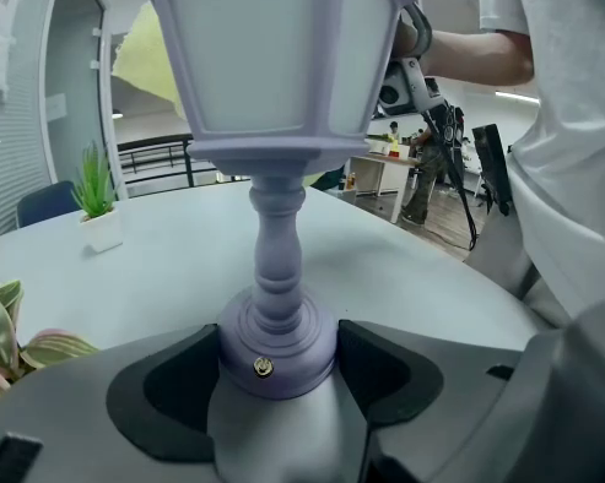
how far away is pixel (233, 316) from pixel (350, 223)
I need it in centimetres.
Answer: 22.9
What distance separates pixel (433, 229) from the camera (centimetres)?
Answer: 230.4
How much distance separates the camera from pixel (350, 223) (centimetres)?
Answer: 28.1
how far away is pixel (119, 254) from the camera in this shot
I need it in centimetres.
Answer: 15.7
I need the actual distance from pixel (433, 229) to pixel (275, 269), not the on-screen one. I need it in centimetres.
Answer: 288.7
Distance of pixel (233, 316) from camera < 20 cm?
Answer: Yes
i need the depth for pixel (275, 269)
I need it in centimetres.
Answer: 6.3
